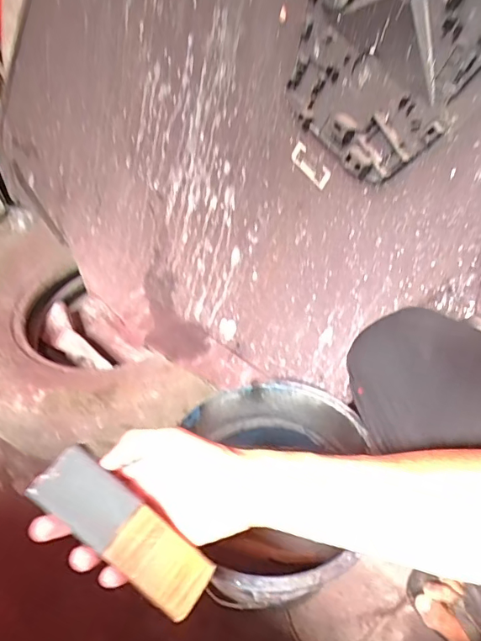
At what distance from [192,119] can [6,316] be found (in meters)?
0.51

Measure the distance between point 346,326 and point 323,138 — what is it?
22.8 cm

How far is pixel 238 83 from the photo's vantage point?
0.63 m

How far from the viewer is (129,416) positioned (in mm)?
756

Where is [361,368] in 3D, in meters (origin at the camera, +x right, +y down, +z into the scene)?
(0.114, 0.046, 0.467)

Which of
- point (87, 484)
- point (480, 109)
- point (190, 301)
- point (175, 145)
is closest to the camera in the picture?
point (87, 484)

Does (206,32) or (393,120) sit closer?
(393,120)

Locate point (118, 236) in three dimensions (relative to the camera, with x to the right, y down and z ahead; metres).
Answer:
(-0.224, -0.153, 0.910)

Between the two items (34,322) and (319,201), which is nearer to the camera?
(319,201)

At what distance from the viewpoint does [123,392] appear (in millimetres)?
758

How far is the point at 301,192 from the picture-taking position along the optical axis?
24.61 inches

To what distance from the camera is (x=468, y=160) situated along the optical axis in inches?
18.56

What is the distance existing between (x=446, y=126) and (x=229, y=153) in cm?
30.2

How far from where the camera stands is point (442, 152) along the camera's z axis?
1.595 ft

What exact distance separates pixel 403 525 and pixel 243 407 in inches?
13.50

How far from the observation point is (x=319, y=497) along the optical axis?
0.40m

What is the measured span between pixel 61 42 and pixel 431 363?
77.2cm

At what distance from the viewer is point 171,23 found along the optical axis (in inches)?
26.32

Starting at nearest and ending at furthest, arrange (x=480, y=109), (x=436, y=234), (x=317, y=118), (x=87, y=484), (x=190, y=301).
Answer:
(x=87, y=484) → (x=480, y=109) → (x=436, y=234) → (x=317, y=118) → (x=190, y=301)

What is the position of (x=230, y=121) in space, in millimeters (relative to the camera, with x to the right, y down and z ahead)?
(-13, -267, 666)

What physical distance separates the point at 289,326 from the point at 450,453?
13.76 inches

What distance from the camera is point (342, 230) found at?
1.963ft

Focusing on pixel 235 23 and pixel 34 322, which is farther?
pixel 34 322
